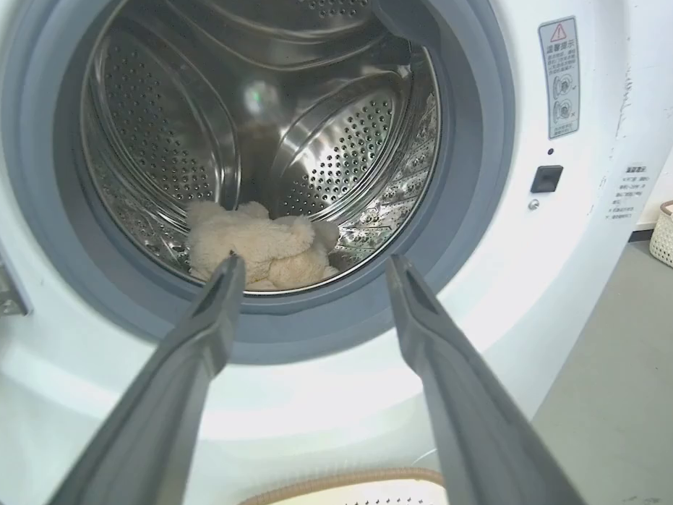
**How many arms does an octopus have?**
Eight arms

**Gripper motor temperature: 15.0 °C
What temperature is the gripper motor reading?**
15.0 °C

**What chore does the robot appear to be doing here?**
Handling laundry at a washer

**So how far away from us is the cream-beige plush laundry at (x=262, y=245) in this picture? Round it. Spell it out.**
Forty-four centimetres

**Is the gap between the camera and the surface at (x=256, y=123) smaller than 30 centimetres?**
Nope

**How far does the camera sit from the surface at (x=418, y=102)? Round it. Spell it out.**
Fifty-seven centimetres

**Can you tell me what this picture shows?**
A two-fingered gripper is in front of an open front-loading washing machine with a fluffy cream-colored item inside its metal drum.

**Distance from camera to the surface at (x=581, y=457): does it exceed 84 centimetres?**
Nope

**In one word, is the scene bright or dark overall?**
Bright

